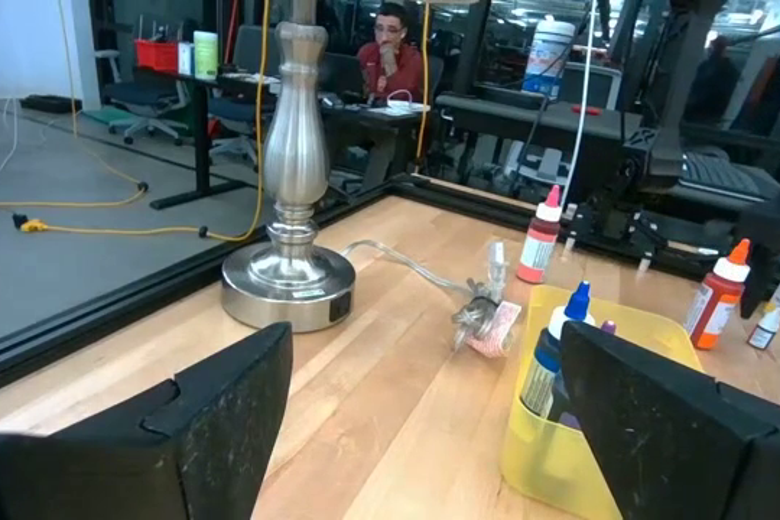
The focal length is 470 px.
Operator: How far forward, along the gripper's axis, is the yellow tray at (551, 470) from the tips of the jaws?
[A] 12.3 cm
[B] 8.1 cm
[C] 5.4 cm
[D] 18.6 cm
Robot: A
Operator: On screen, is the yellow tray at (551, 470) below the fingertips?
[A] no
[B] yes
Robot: B
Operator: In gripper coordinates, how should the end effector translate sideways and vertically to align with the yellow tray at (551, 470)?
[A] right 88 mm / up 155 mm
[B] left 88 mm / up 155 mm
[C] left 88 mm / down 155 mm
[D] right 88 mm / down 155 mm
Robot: D
